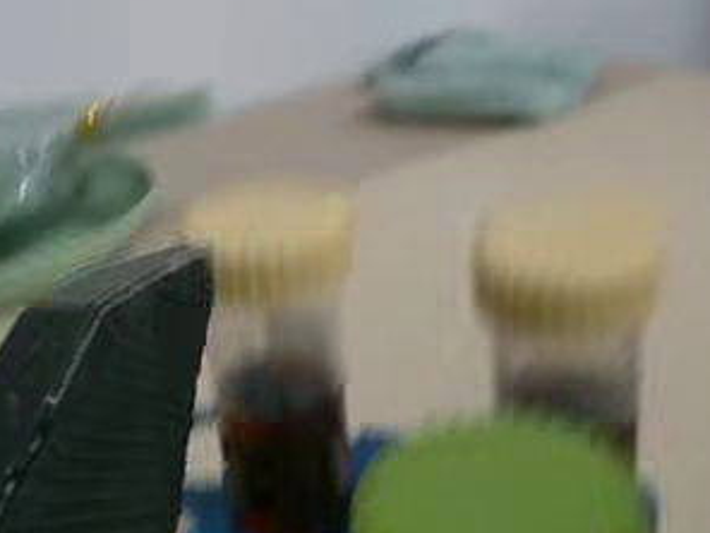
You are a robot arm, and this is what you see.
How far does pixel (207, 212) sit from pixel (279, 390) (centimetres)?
Roughly 3.9 cm.
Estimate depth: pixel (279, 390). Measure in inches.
Roughly 7.7 in.
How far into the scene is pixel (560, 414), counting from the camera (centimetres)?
Roughly 17.7 cm.
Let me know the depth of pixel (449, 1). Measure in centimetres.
Roughly 80.0 cm.
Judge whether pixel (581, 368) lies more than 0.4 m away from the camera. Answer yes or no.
No.
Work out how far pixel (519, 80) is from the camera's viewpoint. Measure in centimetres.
Roughly 66.7 cm.
